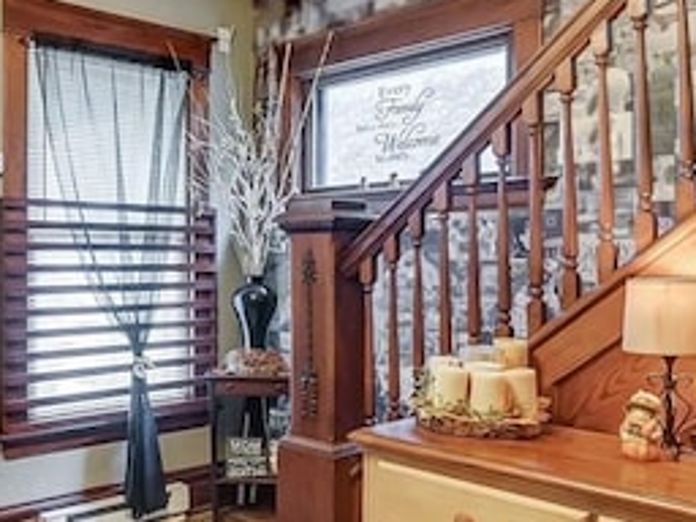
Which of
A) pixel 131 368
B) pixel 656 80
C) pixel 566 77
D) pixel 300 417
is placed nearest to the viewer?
pixel 566 77

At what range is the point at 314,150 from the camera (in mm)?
4424

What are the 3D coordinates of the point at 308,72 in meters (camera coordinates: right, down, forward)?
(-0.24, -1.02, 4.37)

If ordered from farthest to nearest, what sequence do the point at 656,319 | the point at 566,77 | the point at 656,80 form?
the point at 656,80, the point at 566,77, the point at 656,319

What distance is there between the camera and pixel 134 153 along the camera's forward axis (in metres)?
3.98

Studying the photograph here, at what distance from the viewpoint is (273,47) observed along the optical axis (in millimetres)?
4518

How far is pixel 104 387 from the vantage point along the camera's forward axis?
3.85 m

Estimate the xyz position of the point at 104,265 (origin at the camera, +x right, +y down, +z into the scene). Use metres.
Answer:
(-1.21, 0.02, 3.83)

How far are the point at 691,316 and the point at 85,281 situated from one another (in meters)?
2.75

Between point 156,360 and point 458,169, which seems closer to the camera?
point 458,169

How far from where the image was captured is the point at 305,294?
8.36 feet

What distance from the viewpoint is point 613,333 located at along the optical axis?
2.11 meters

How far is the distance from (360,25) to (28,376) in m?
2.37

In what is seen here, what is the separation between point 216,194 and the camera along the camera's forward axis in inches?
172

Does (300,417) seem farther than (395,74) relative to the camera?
No

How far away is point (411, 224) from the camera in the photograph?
2498 mm

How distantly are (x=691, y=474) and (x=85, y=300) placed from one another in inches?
110

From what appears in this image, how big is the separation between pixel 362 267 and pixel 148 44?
216 cm

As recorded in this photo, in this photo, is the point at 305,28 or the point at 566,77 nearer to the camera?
the point at 566,77

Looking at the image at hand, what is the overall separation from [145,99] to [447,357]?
2.48 metres

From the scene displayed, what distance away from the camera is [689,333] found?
5.97 feet

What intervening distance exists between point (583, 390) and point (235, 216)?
2.54 meters

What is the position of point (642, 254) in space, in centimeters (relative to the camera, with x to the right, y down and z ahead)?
(67, -2, 207)
